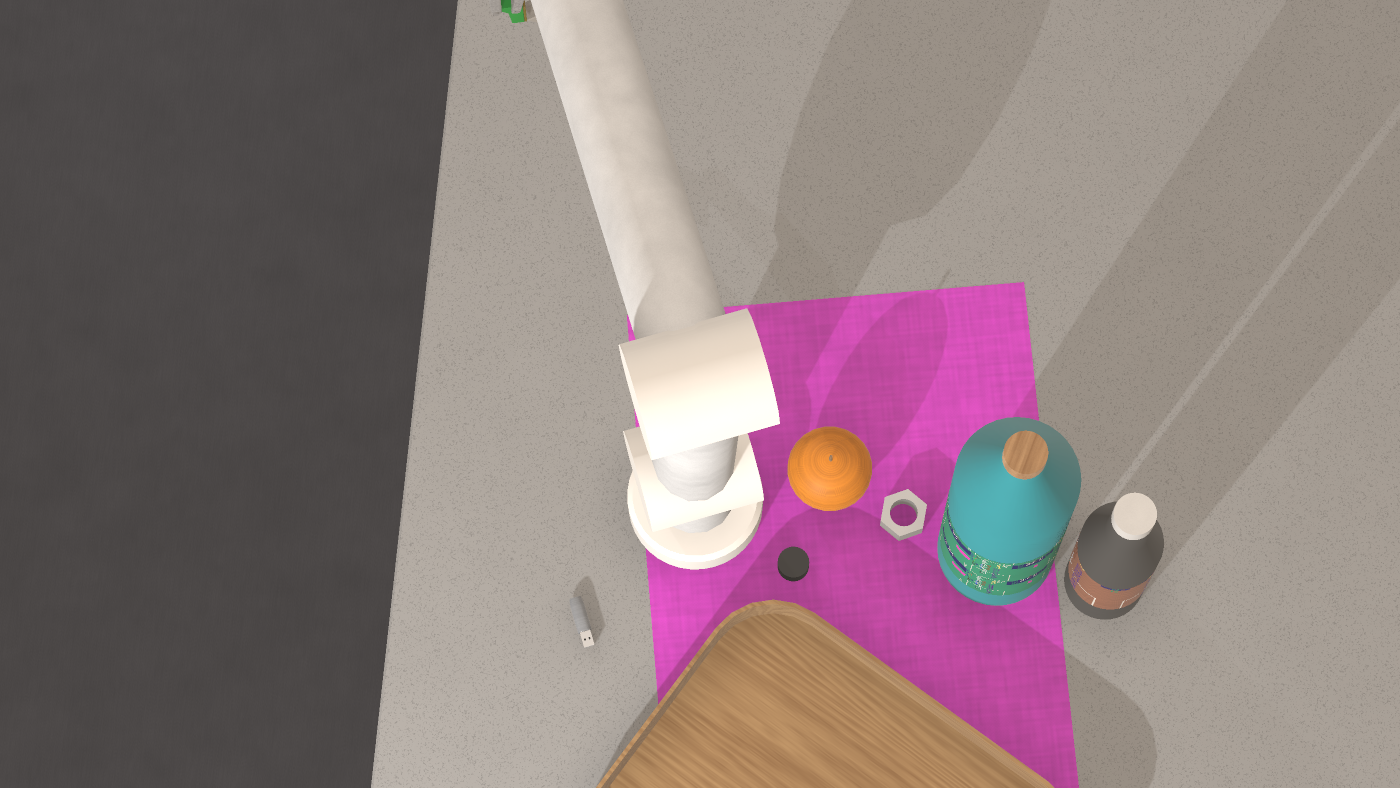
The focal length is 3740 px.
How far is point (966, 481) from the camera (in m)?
2.570
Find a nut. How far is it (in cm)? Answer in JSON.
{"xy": [907, 500], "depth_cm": 280.5}
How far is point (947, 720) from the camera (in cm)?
276.1
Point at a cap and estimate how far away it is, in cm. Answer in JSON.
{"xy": [793, 563], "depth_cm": 279.3}
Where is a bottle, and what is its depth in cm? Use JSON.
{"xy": [1114, 557], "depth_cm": 263.7}
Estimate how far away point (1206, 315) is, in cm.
285.3
